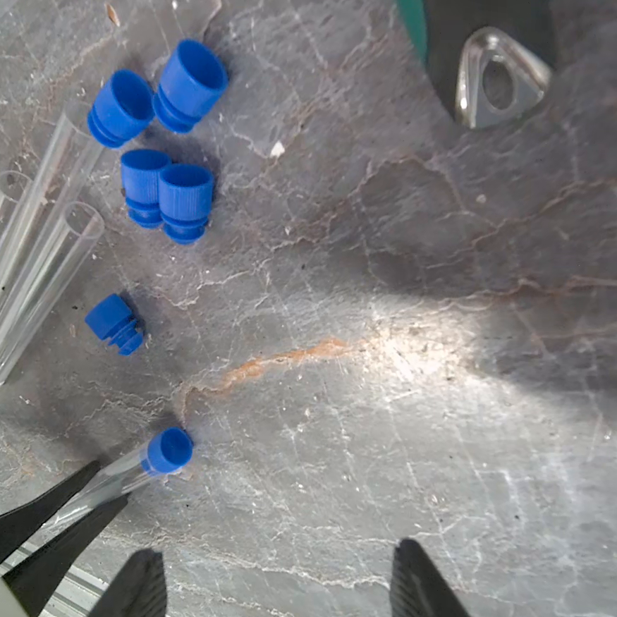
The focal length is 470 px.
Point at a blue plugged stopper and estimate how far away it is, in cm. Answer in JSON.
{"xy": [120, 114], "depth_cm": 13.7}
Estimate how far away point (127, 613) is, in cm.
8.0
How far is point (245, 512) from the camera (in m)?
0.20
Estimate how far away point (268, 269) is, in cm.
14.7
